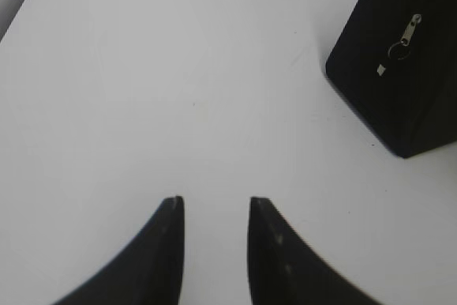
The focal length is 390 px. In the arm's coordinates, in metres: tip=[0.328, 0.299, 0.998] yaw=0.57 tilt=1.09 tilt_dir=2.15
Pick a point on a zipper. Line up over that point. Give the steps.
Zipper: at (408, 30)
Going straight down, the gripper lands: below the image
Gap right in the image ≈ 0.185 m
Gap up in the image ≈ 0.265 m
Image right, in the arm's axes = (cos(yaw), sin(yaw)) = (cos(0.57), sin(0.57)) = (0.842, 0.540)
Image up, in the arm's axes = (-sin(yaw), cos(yaw)) = (-0.540, 0.842)
Move = gap right × image right + gap up × image up = 0.185 × (0.842, 0.540) + 0.265 × (-0.540, 0.842) = (0.013, 0.323) m
Goal = tip + move = (0.328, 0.299) + (0.013, 0.323) = (0.341, 0.622) m
Distance to move = √(0.013² + 0.323²) = 0.323 m
Already lined up (within 0.02 m)? 0.323 ≥ 0.02, so no
